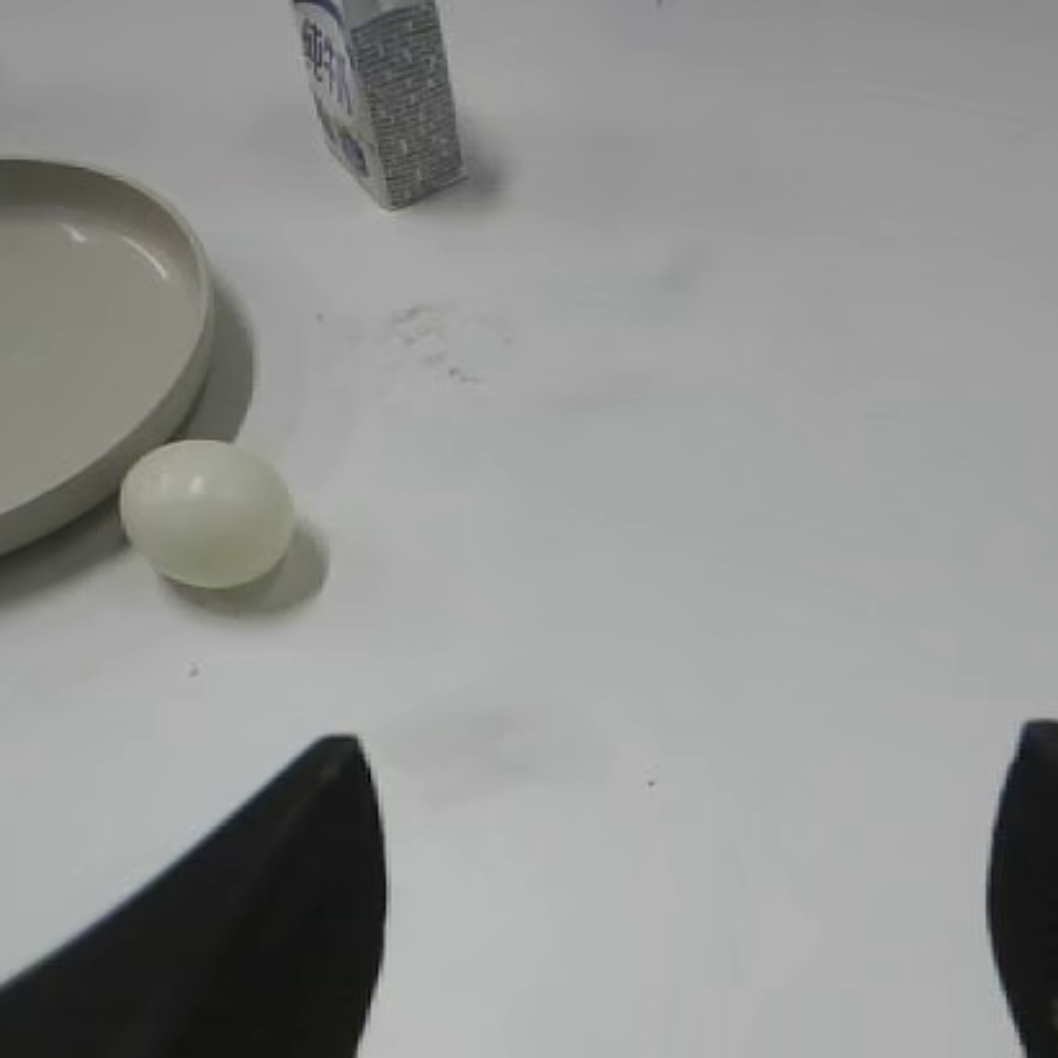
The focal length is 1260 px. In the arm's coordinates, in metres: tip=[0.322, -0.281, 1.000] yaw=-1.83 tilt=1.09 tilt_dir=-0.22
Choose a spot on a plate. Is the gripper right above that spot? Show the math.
Plate: at (32, 492)
Spot straight below the gripper: below the image
Offset right in the image ≈ -0.223 m
Offset up in the image ≈ 0.223 m
Image right, in the arm's axes = (cos(yaw), sin(yaw)) = (cos(-1.83), sin(-1.83)) = (-0.256, -0.967)
Image up, in the arm's axes = (-sin(yaw), cos(yaw)) = (0.967, -0.256)
Move = offset right × image right + offset up × image up = -0.223 × (-0.256, -0.967) + 0.223 × (0.967, -0.256) = (0.273, 0.159) m
Goal = tip + move = (0.322, -0.281) + (0.273, 0.159) = (0.595, -0.122) m
Distance to move = √(0.273² + 0.159²) = 0.316 m
Lined up (within 0.02 m)? 0.316 ≥ 0.02, so no
